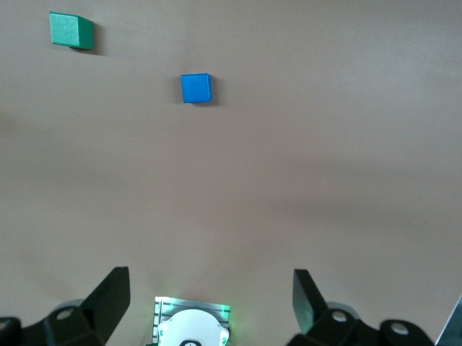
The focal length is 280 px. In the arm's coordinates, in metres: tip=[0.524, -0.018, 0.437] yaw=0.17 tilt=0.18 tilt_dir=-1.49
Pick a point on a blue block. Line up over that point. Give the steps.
Blue block: pixel (196, 86)
Spot straight below the gripper: (228, 141)
Offset right in the picture ≈ -0.055 m
Offset up in the picture ≈ 0.111 m
Picture right, in the arm's axes = (cos(yaw), sin(yaw)) = (cos(0.17), sin(0.17)) = (0.986, 0.169)
Picture up, in the arm's axes = (-sin(yaw), cos(yaw)) = (-0.169, 0.986)
Move = offset right · picture right + offset up · picture up = -0.055 · (0.986, 0.169) + 0.111 · (-0.169, 0.986) = (-0.073, 0.100) m
Target = tip + move = (0.524, -0.018) + (-0.073, 0.100) = (0.451, 0.082) m
Distance to move = √((-0.073)² + 0.100²) = 0.124 m
Lined up already (within 0.02 m)? 0.124 ≥ 0.02, so no
